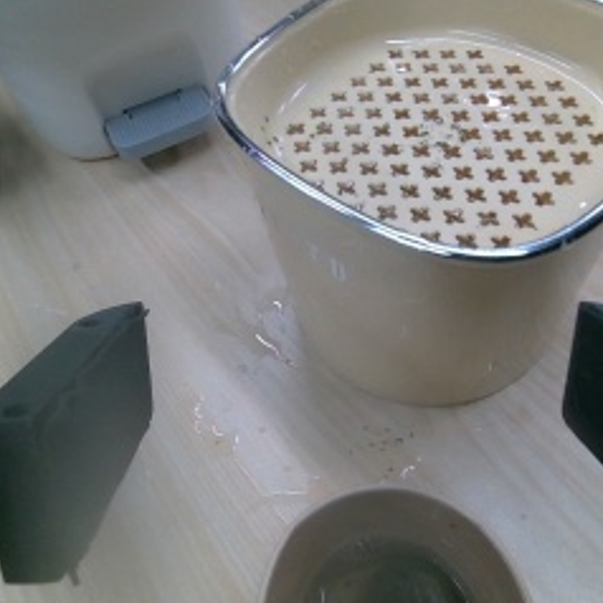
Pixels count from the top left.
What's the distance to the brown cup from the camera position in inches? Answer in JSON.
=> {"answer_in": 7.6}
